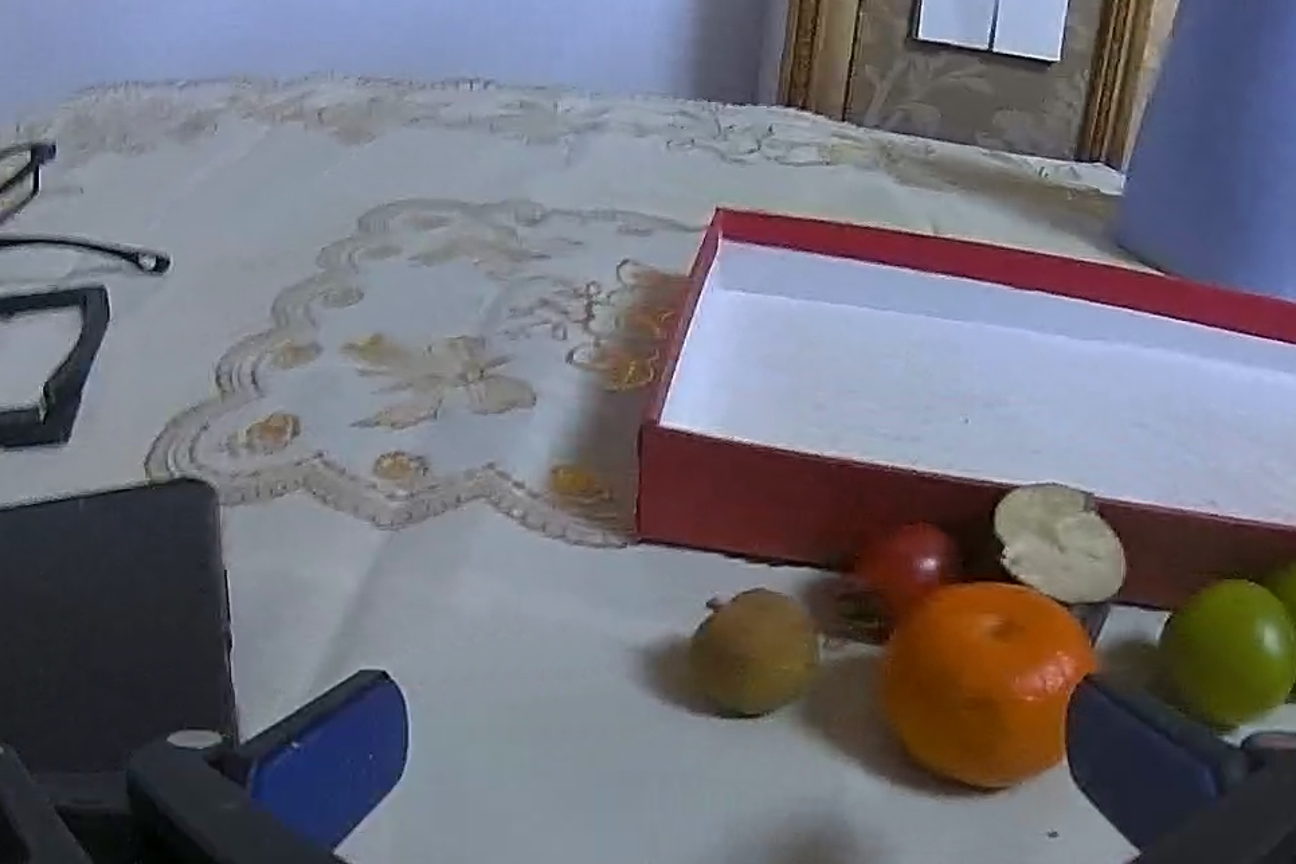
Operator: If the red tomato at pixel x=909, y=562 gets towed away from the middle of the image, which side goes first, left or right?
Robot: Right
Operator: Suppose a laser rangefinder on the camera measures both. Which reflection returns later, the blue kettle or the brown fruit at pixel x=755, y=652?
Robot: The blue kettle
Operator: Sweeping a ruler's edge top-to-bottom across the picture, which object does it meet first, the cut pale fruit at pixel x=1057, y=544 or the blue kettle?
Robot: The blue kettle
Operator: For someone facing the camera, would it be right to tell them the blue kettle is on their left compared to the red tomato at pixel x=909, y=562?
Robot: Yes
